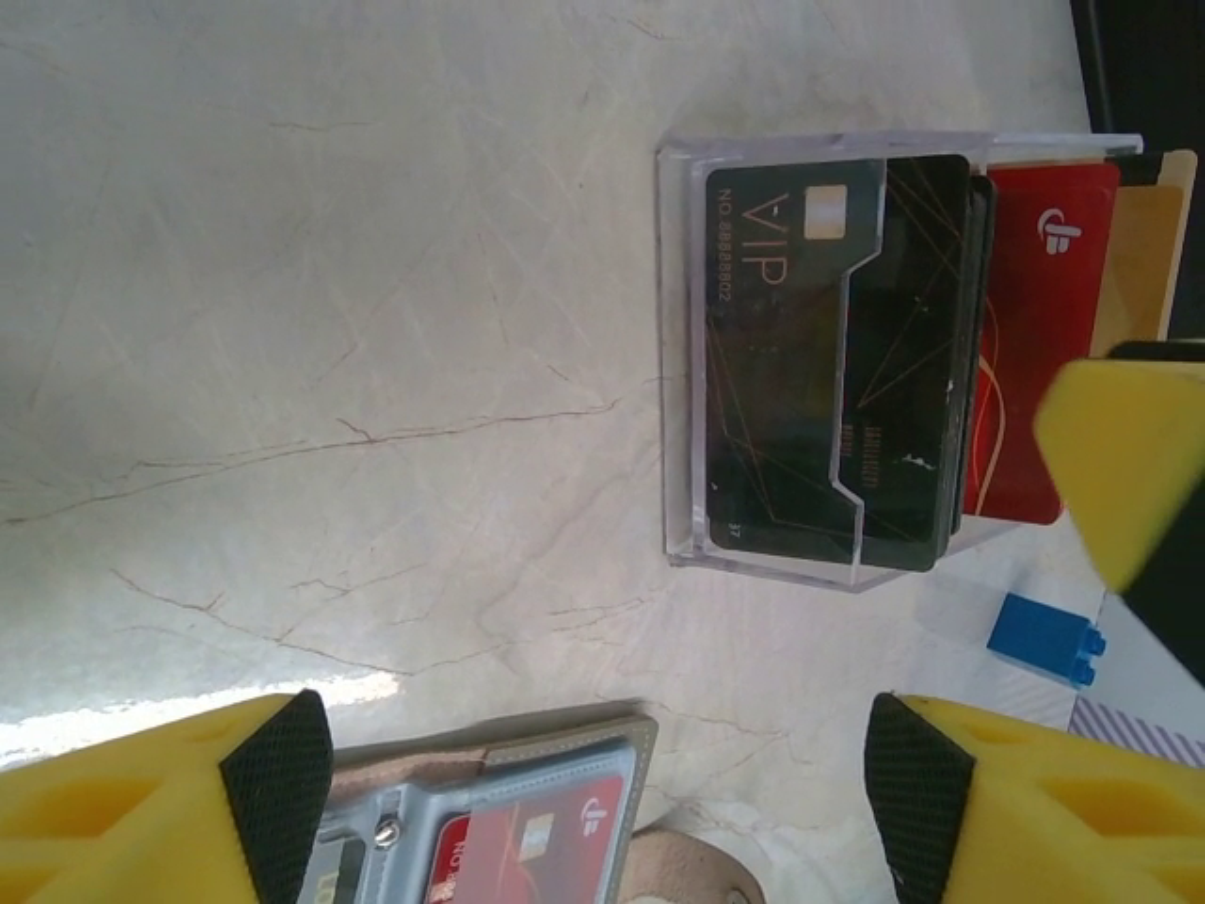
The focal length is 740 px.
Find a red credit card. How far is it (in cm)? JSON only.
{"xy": [1051, 208], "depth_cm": 17.5}
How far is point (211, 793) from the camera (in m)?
0.066
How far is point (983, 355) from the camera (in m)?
0.190
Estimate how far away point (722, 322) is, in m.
0.174
